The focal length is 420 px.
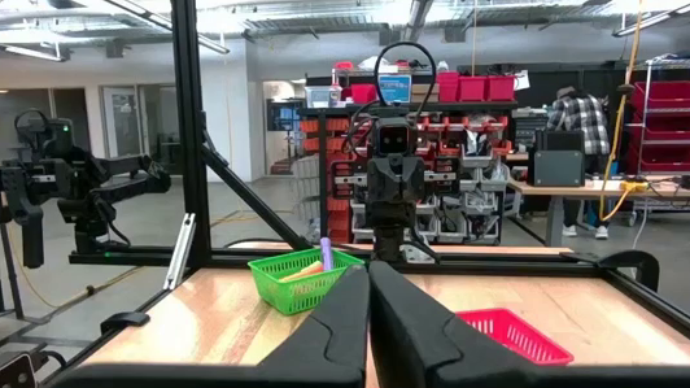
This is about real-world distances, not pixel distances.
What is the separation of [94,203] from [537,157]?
194.3cm

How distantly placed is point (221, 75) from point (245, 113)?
49.2 cm

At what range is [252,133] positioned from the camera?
461.6 centimetres

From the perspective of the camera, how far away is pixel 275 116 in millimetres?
4695

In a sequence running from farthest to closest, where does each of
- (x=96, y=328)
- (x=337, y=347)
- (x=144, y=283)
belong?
1. (x=144, y=283)
2. (x=96, y=328)
3. (x=337, y=347)

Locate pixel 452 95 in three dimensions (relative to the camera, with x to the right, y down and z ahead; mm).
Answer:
(530, -490, 2147)

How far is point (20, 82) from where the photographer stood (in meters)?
4.40

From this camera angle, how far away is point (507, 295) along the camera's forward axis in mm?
664

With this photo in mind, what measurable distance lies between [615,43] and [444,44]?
1.71 meters

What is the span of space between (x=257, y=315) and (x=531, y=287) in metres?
0.44

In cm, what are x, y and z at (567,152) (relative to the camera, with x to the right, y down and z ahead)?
(105.7, -19.6, 206.8)

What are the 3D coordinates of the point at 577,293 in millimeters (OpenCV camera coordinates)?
(358, 154, 662)

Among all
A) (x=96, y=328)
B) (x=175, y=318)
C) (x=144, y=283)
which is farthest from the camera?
(x=144, y=283)

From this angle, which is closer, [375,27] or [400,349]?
[400,349]

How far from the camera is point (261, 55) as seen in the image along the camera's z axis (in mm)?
4619

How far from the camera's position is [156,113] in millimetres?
4501

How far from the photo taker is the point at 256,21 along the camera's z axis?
14.423 feet

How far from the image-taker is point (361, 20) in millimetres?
4387

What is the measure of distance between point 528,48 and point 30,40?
5135 mm

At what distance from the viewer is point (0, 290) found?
218.1 cm

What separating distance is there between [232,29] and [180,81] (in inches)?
162.26

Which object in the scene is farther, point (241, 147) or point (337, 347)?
point (241, 147)

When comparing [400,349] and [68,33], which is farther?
[68,33]
